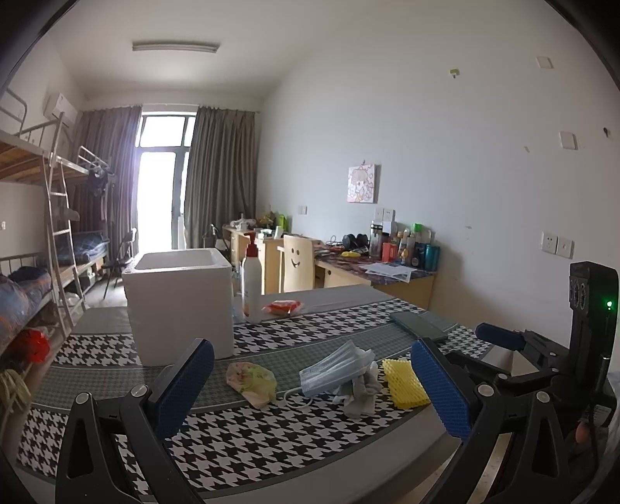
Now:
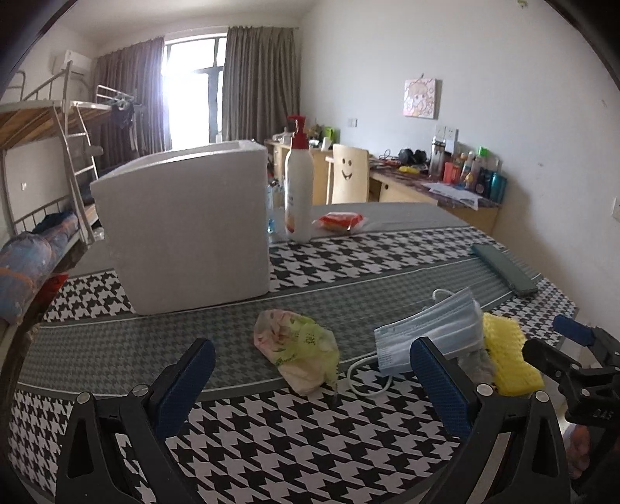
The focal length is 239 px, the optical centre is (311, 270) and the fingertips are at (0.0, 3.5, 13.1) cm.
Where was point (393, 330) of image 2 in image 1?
[310, 370]
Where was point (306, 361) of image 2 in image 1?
[257, 387]
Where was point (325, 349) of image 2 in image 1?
[268, 379]
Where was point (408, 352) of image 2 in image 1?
[318, 380]
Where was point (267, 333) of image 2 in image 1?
[234, 375]
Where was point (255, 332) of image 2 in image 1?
[227, 376]
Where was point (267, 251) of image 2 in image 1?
[232, 329]
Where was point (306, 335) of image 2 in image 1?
[257, 373]
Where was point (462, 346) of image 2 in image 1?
[350, 373]
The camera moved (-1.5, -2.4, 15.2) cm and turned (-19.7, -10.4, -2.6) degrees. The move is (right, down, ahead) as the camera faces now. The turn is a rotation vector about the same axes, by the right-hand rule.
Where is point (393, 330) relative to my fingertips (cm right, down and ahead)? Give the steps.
In image 1: (310, 370)
Lens distortion: too large to triangulate
Depth by eye ≈ 19.4 cm
Right of the camera ≈ 7.1 cm
Down from the camera ≈ 5.2 cm
From the fingertips = (right, down, depth) - fingertips = (7.1, 5.2, 19.4) - (0.0, 3.5, 13.1) = (7.1, 1.7, 6.3) cm
Would the fingertips close on that exact spot? no
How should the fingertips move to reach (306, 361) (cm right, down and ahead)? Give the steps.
In image 1: (257, 387)
Lens distortion: too large to triangulate
Depth by eye ≈ 17.4 cm
Right of the camera ≈ -0.4 cm
Down from the camera ≈ 7.0 cm
From the fingertips = (right, down, depth) - fingertips = (-0.4, 7.0, 17.4) - (0.0, 3.5, 13.1) = (-0.4, 3.5, 4.3) cm
Would the fingertips close on that exact spot? no
